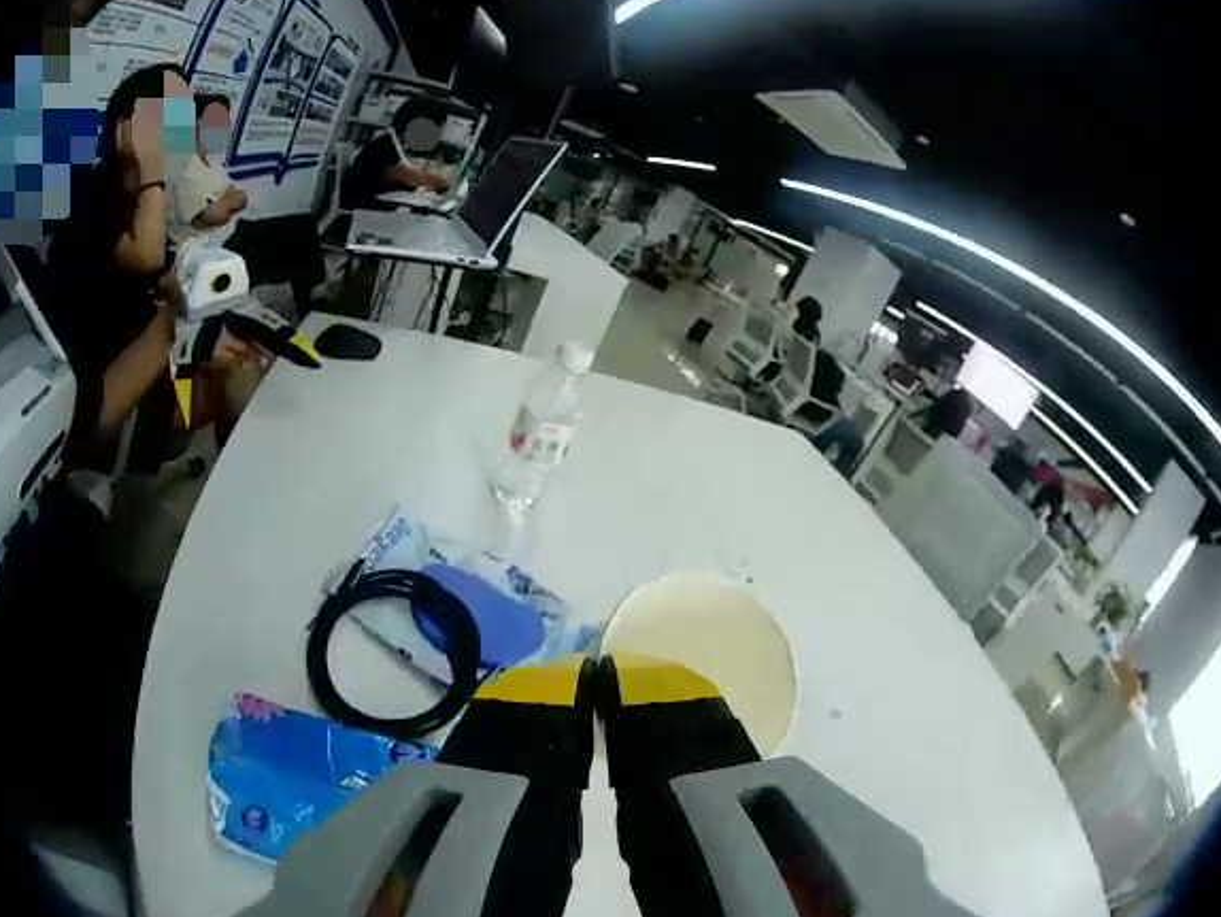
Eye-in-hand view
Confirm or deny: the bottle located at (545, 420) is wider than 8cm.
nope
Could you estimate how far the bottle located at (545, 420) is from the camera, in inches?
16.0in
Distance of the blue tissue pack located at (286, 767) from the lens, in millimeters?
143mm
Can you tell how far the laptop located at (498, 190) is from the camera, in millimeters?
756mm
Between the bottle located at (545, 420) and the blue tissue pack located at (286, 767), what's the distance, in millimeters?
339mm
